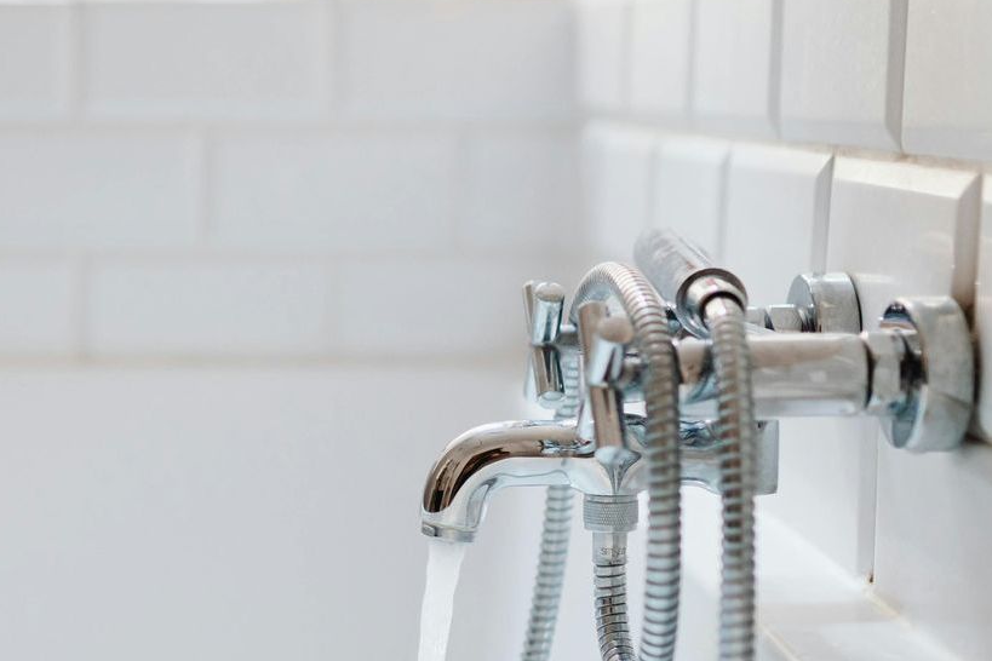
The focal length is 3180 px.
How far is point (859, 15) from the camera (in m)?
1.527
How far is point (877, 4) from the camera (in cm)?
149.4
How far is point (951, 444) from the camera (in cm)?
139.2
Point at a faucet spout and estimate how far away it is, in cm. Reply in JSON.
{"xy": [508, 466], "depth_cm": 142.1}
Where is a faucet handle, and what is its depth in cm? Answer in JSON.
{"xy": [544, 339], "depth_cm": 153.9}
